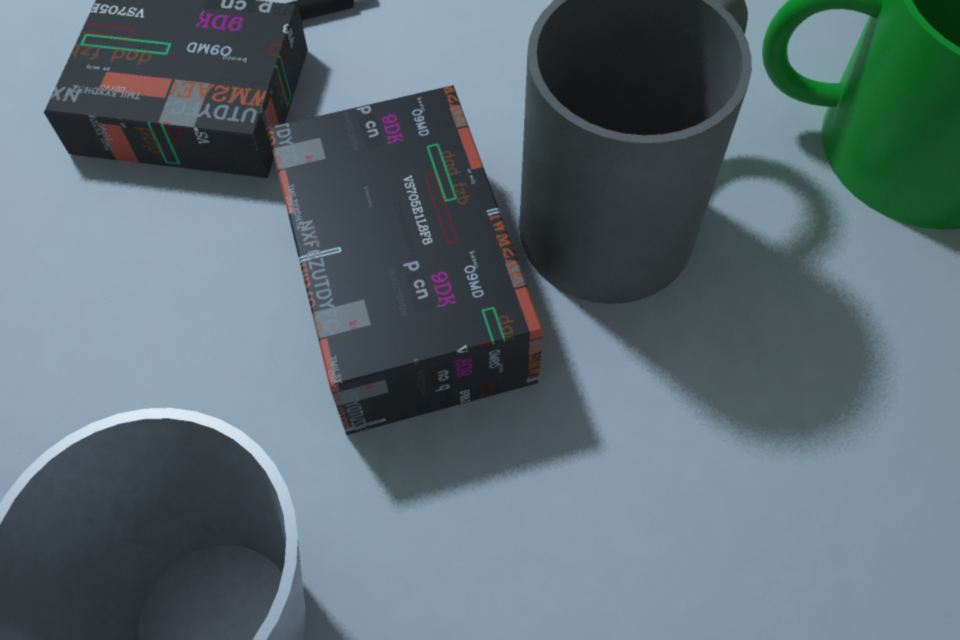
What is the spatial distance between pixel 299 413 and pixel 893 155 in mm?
250

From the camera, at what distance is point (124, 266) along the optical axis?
40.2 cm

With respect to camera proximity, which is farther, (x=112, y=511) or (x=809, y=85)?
(x=809, y=85)

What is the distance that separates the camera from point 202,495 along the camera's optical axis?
0.31m

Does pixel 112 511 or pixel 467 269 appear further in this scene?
pixel 467 269

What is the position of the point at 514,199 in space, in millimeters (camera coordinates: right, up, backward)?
(15, 51, -416)

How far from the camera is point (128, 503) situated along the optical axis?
0.993 ft

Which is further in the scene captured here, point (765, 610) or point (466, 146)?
point (466, 146)

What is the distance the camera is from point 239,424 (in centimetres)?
36.8

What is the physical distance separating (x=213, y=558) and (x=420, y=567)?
0.235 ft

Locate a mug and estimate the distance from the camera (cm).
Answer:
(618, 185), 32.3 cm

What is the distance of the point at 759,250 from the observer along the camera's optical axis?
0.40 meters

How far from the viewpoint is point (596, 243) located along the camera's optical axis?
0.35m

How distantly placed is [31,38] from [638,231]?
30.8cm

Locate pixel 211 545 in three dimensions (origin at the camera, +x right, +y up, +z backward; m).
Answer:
(-0.093, -0.078, -0.342)

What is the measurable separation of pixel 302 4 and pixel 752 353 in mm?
259

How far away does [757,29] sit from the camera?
1.510 ft

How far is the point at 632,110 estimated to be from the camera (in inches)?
15.44
